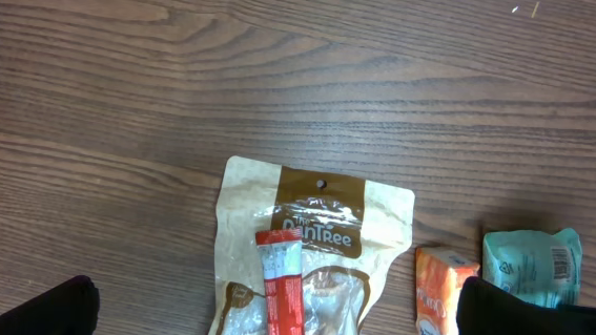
Operator: What's the distance from the claw tips to the snack bag near column 446, row 269? Measure in inches.
Robot: 7.5 in
